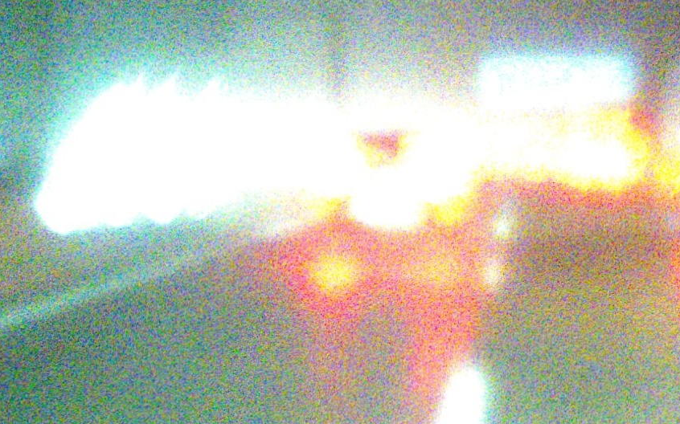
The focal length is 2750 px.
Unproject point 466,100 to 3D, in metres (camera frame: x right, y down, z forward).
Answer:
(1.69, -1.48, 36.74)

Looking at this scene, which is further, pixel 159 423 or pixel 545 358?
pixel 545 358

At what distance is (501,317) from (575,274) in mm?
1156

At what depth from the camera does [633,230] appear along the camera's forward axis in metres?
36.6

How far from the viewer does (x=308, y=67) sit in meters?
36.7

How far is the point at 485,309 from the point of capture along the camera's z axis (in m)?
36.7

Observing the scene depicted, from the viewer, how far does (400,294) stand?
36.7m

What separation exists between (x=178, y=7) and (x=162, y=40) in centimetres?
48

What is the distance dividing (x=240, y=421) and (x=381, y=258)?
73.5ft

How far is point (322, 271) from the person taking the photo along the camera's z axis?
1446 inches

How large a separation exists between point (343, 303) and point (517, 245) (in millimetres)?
3266

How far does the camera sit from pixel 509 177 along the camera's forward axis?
34.7 metres

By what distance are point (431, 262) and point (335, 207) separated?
7.72 ft

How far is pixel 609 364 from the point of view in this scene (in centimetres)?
3652

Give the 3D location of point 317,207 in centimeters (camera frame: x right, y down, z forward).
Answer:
(-29, -6, 3486)

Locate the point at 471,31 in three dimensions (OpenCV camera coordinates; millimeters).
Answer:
(1746, -2385, 36632)

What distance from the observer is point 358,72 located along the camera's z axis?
36.8 metres

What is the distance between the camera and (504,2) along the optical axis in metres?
36.6

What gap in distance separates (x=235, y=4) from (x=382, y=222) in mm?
4013

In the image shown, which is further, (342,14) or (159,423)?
(342,14)
